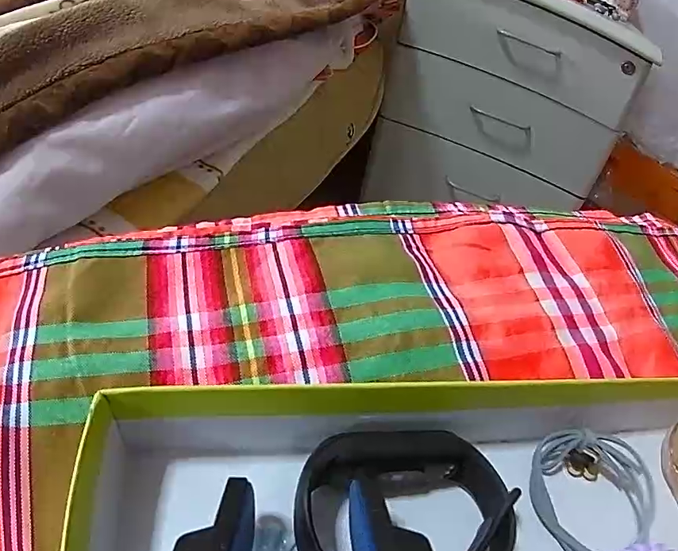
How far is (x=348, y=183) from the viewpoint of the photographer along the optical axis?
2.933ft

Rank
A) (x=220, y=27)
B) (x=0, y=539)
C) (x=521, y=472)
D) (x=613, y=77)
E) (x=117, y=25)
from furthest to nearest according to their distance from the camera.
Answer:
(x=613, y=77)
(x=220, y=27)
(x=117, y=25)
(x=521, y=472)
(x=0, y=539)

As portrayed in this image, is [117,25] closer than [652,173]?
Yes

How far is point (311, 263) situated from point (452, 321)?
0.06 meters

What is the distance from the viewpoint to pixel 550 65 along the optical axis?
65.3 cm

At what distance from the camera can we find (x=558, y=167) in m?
0.75

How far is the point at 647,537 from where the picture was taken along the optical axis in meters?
0.14

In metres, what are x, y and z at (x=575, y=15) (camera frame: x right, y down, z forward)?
(0.349, -0.398, 0.588)

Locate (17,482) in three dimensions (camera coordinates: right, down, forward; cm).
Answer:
(-9.6, 5.8, 11.3)

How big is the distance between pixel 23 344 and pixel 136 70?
274 mm

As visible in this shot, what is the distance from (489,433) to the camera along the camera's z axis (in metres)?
0.15

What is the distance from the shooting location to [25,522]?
0.11 m

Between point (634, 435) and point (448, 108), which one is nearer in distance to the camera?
point (634, 435)

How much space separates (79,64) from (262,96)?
0.606 ft

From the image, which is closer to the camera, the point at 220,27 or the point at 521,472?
the point at 521,472

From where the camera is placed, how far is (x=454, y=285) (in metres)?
0.20

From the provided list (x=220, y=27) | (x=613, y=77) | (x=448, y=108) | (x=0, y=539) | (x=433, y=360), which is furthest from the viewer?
(x=448, y=108)

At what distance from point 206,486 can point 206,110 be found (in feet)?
1.12

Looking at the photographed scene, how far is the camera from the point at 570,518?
138 millimetres

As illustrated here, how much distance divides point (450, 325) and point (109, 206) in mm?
291

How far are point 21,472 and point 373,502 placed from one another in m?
0.11

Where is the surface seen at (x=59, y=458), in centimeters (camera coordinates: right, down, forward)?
(-8.5, 5.3, 12.2)

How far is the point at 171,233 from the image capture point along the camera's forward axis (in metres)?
0.20
